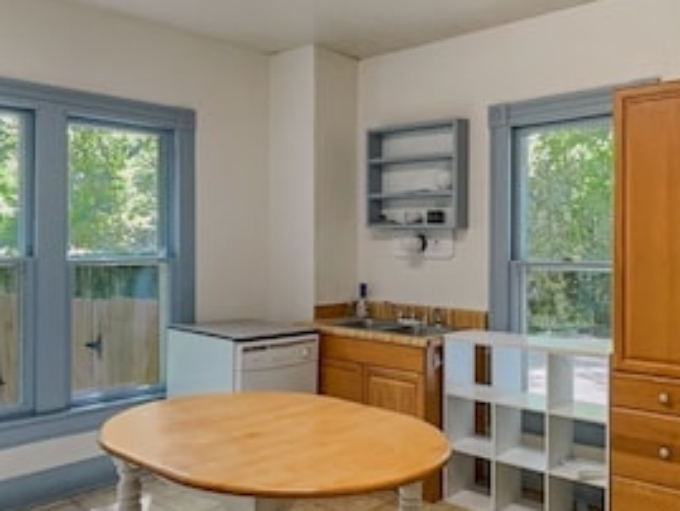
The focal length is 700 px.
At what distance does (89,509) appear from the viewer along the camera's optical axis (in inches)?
146

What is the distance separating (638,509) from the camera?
298cm

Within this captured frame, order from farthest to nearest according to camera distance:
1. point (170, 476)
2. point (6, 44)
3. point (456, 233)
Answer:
point (456, 233) > point (6, 44) > point (170, 476)

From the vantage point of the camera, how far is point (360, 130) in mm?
4930

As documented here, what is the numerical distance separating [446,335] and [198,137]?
201 cm

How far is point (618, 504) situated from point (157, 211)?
3.08 metres

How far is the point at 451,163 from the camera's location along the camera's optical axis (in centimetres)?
434

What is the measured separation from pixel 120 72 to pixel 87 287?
1263 millimetres

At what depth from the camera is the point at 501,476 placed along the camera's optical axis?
3667mm

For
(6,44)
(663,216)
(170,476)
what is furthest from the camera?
(6,44)

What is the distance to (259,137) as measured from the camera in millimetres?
4874

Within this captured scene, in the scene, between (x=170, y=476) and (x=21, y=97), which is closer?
(x=170, y=476)

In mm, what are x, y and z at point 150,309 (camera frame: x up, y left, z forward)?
(-342, 1182, 4434)

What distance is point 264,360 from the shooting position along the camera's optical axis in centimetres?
400

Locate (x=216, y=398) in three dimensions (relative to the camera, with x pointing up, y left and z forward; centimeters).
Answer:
(-59, 51, 291)

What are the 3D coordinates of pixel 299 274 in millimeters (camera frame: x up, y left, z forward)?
(-129, 264, 4729)

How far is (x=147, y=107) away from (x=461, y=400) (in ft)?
8.28

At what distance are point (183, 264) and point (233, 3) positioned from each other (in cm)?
160

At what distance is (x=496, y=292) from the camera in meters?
4.16

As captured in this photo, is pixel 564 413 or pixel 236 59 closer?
pixel 564 413

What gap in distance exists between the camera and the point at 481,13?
13.0 ft

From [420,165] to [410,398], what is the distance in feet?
5.06
